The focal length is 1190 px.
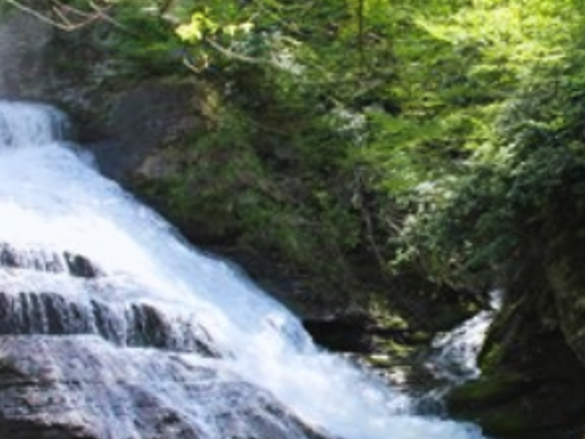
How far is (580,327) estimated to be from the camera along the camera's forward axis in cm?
1434

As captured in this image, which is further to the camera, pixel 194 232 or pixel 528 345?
pixel 194 232

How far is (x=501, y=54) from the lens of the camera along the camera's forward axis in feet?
47.8

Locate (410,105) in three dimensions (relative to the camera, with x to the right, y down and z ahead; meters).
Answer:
(1.80, -1.73, 18.13)

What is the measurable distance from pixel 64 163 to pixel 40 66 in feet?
13.7

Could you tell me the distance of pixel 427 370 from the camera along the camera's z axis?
1841 cm

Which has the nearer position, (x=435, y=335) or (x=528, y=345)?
(x=528, y=345)

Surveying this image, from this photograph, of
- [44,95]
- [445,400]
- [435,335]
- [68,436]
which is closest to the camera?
[68,436]

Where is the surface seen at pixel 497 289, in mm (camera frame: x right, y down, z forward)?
(3669, 1257, 21153)

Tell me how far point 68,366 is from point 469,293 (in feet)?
30.4

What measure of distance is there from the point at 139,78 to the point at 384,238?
5.90 metres

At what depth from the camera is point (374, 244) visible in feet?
73.2

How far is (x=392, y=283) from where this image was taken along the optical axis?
72.5ft

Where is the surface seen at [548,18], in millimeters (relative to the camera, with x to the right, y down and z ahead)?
(3025, -2376, 13947)

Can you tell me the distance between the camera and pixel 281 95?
23729 mm

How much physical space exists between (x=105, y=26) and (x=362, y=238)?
24.6 ft

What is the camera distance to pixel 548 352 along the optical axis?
52.8 feet

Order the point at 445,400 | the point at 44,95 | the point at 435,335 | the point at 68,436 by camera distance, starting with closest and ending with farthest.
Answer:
the point at 68,436
the point at 445,400
the point at 435,335
the point at 44,95

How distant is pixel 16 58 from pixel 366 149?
10.7 meters

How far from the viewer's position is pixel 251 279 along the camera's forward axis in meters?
21.0

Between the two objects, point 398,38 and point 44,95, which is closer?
point 398,38

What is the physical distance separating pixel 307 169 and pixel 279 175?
1.95 feet

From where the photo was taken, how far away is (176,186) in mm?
22409
